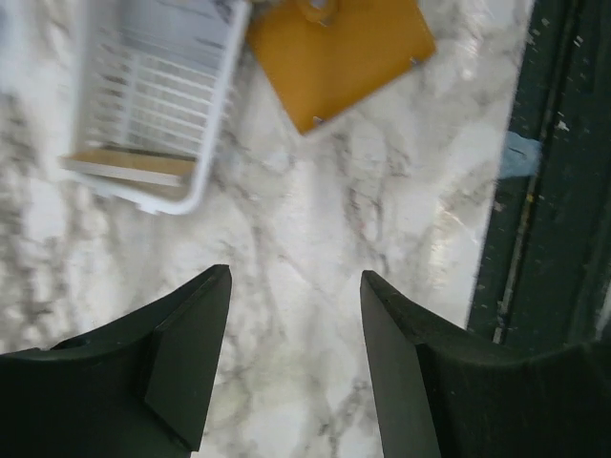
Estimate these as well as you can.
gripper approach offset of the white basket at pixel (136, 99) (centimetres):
17.9
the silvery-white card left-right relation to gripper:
left
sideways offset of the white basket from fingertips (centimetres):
left by 12.4
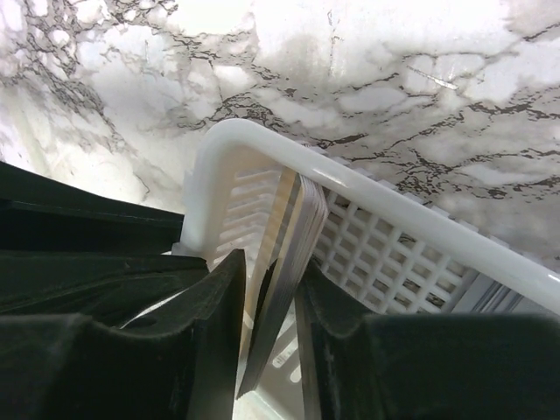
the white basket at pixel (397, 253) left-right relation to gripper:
right
